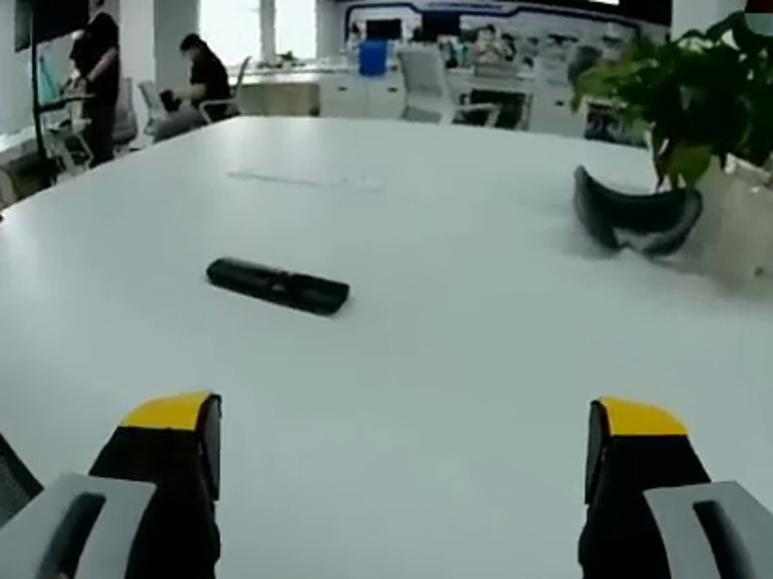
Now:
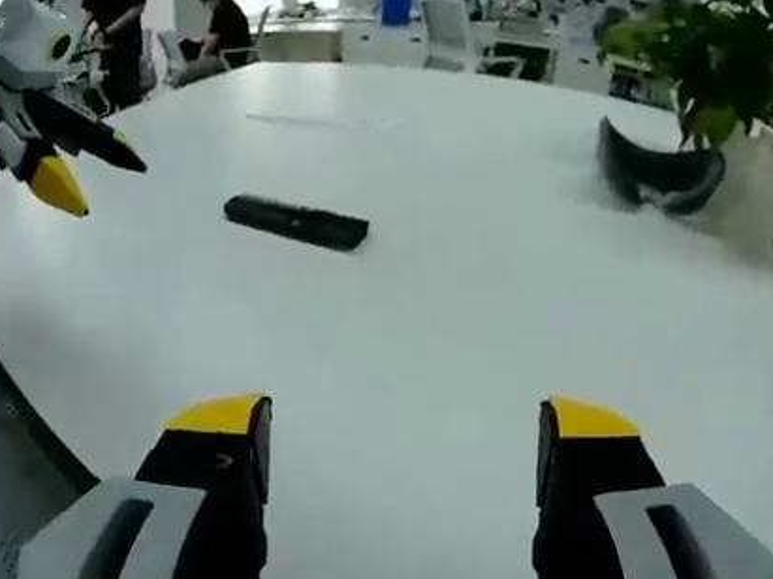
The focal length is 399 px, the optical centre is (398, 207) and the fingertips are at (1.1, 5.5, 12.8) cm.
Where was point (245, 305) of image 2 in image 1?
[228, 369]
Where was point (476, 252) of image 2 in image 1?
[457, 310]
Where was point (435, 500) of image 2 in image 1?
[425, 549]
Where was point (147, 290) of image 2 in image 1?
[129, 352]
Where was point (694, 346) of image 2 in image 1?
[680, 386]
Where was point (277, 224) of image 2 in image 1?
[258, 288]
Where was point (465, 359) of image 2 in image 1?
[449, 415]
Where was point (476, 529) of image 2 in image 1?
[468, 573]
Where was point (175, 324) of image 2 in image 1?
[158, 387]
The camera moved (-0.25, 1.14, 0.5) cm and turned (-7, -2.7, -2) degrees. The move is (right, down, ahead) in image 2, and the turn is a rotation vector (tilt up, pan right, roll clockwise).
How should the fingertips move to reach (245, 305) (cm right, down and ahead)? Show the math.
Same point in image 1: (228, 369)
Lens distortion: too large to triangulate
Depth by eye: about 27.0 cm
Right of the camera: about -11.2 cm
Down from the camera: about 7.2 cm
From the fingertips = (right, down, depth) - fingertips = (-11.2, 7.2, 27.0) - (1.1, 5.5, 12.8) = (-12.3, 1.7, 14.2) cm
Between the fingers? no
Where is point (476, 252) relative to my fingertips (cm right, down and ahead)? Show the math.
Same point in image 1: (457, 310)
Lens distortion: too large to triangulate
Depth by eye: about 33.5 cm
Right of the camera: about 6.7 cm
Down from the camera: about 3.9 cm
From the fingertips = (right, down, depth) - fingertips = (6.7, 3.9, 33.5) - (1.1, 5.5, 12.8) = (5.6, -1.6, 20.7) cm
Between the fingers? no
